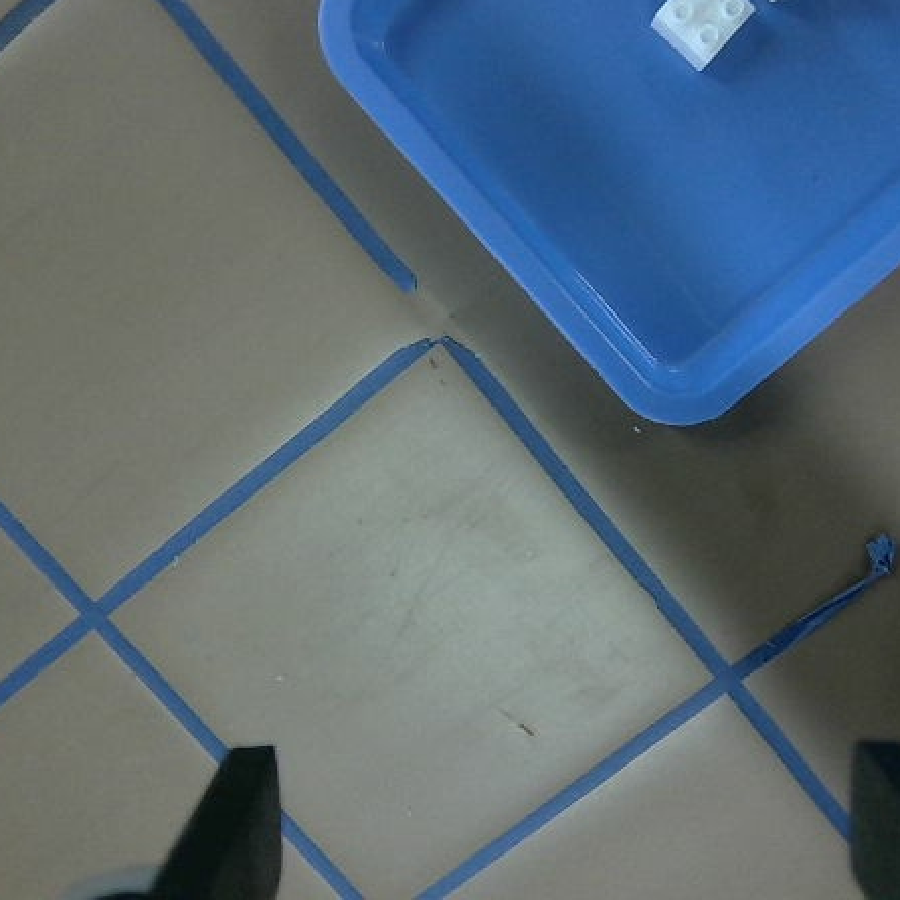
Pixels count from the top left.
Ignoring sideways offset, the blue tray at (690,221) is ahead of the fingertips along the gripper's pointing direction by 0.308 m.
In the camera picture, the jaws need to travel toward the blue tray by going up.
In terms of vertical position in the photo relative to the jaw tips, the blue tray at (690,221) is further up.
